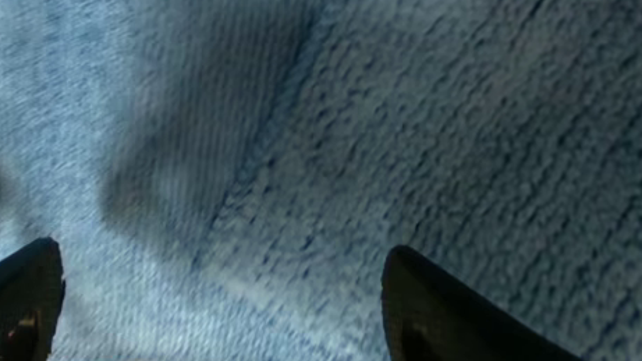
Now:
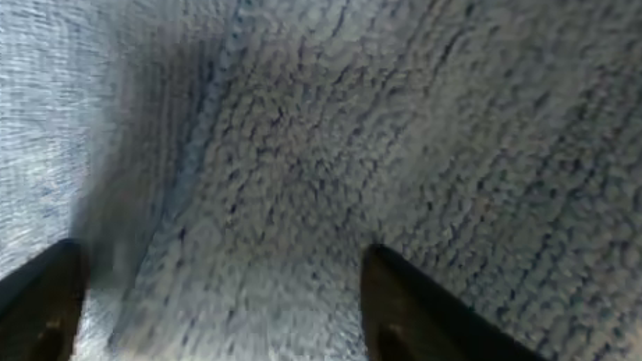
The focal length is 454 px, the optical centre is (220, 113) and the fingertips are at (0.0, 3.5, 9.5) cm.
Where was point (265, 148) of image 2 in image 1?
[356, 89]
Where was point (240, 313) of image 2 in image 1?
[316, 242]
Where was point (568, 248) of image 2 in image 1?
out of view
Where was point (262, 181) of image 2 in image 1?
[349, 121]
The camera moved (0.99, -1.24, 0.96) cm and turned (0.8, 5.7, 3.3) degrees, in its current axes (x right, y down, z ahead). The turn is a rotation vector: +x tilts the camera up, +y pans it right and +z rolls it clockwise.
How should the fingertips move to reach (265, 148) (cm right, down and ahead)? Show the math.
In image 1: (356, 89)
Lens distortion: small
With the camera's turn undone = (356, 89) rotated by (-0.8, -5.7, -3.3) degrees = (307, 90)
Parallax in y = 90 − 148 = -58 px
Pixels from centre = 90 − 113 = -23 px
Depth = (focal length × move down − pixels from centre × move ahead) / parallax = (454 × (-1.24) − (-23) × 0.96) / (-58) = (-562.96 − (-22.08)) / (-58) = -540.88 / (-58) = 9.3 cm
Right of the camera = (x − centre x) × depth / focal length = (265 − 220) × 9.3 / 454 = 0.9 cm
Down from the camera = (y − centre y) × depth / focal length = (148 − 113) × 9.3 / 454 = 0.7 cm
From the fingertips = (right, down, depth) − fingertips = (0.9, 0.7, 9.3) − (0.0, 3.5, 9.5) = (0.9, -2.8, -0.2) cm
Is that point where the fingertips would close? no
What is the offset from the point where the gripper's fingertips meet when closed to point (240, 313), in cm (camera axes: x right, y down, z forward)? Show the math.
In image 1: (316, 242)
Lens distortion: small
With the camera's turn undone = (316, 242) rotated by (-0.8, -5.7, -3.3) degrees = (277, 242)
Parallax in y = 242 − 313 = -71 px
Pixels from centre = 242 − 113 = 129 px
Depth = (focal length × move down − pixels from centre × move ahead) / parallax = (454 × (-1.24) − 129 × 0.96) / (-71) = (-562.96 − 123.84) / (-71) = -686.8 / (-71) = 9.7 cm
Right of the camera = (x − centre x) × depth / focal length = (240 − 220) × 9.7 / 454 = 0.4 cm
Down from the camera = (y − centre y) × depth / focal length = (313 − 113) × 9.7 / 454 = 4.3 cm
From the fingertips = (right, down, depth) − fingertips = (0.4, 4.3, 9.7) − (0.0, 3.5, 9.5) = (0.4, 0.8, 0.2) cm
Is that point where the fingertips would close? yes
